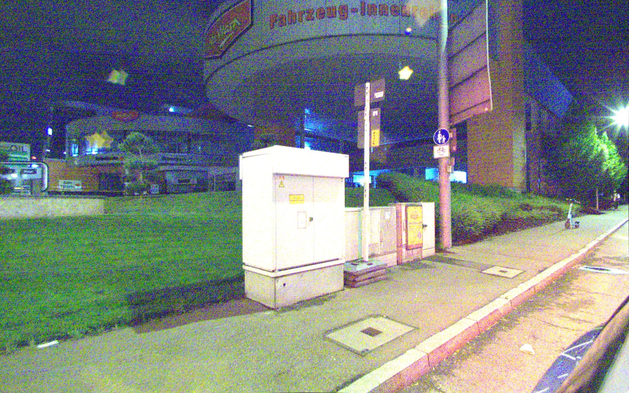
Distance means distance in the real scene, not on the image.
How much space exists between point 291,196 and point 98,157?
54113 mm

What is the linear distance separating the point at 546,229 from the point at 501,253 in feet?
23.1

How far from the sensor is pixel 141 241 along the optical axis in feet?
18.7

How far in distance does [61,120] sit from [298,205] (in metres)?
64.8

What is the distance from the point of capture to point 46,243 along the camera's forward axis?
499cm

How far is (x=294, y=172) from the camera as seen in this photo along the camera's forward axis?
4047 mm

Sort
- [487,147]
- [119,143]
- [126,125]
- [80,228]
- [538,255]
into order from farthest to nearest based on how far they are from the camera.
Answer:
1. [126,125]
2. [487,147]
3. [119,143]
4. [538,255]
5. [80,228]

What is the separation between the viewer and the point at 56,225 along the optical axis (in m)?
5.66

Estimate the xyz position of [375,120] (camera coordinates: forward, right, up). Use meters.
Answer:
(5.20, 1.05, 1.12)

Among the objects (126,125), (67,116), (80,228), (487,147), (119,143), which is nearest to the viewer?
(80,228)

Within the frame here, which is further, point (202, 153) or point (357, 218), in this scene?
point (202, 153)

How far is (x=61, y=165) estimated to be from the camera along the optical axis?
53.1 m

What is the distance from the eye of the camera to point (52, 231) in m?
5.40

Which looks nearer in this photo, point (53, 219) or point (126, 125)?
point (53, 219)

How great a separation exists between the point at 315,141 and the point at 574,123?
1703 inches

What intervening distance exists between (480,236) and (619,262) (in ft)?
10.8

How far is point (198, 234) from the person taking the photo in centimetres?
672

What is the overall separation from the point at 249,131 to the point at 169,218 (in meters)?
49.5

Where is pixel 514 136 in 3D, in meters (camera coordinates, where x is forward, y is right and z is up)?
(23.82, 14.92, 4.00)

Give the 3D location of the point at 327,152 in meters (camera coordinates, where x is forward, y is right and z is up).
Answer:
(4.41, 0.23, 0.53)

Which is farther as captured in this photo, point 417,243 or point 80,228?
point 417,243

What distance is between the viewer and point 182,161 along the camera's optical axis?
4877 cm

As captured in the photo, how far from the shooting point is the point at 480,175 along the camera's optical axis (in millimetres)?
25523
